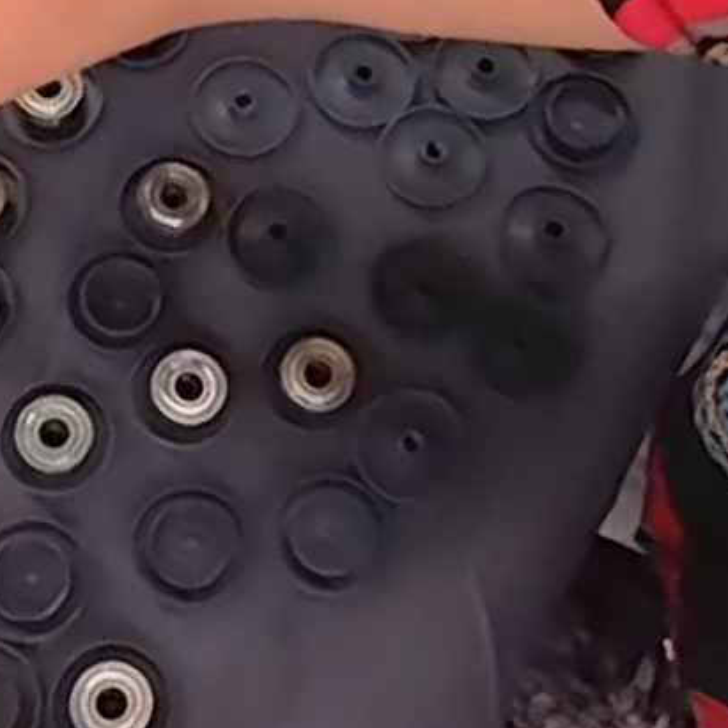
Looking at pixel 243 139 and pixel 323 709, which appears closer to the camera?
pixel 323 709

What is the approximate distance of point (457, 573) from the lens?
1.201ft

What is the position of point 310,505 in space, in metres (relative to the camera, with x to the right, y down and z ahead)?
(-0.016, 0.041, 0.367)

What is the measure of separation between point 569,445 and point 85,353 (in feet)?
0.48

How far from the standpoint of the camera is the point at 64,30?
0.844 feet

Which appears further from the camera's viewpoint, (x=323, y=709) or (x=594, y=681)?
(x=594, y=681)

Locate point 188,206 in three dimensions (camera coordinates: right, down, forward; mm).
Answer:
(-53, -48, 375)

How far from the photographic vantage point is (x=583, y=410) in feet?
1.25

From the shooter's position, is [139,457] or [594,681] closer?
[139,457]

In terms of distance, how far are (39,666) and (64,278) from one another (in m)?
0.11

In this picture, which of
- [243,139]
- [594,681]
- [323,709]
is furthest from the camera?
[594,681]

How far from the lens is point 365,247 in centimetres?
39.2

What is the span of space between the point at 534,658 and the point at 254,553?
4.57 inches

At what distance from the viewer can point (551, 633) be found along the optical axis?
1.415 ft

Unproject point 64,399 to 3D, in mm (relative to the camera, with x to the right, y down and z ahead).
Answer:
(-86, 10, 357)

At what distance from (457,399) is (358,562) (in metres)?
0.06

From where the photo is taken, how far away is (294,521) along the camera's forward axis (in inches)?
14.39

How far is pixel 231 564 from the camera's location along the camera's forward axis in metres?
0.36

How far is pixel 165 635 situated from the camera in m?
0.35

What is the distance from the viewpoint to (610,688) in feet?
1.43

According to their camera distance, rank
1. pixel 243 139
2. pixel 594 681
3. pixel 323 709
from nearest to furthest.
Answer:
pixel 323 709 < pixel 243 139 < pixel 594 681

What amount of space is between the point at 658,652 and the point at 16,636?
0.22 m

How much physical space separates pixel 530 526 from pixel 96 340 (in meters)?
0.14
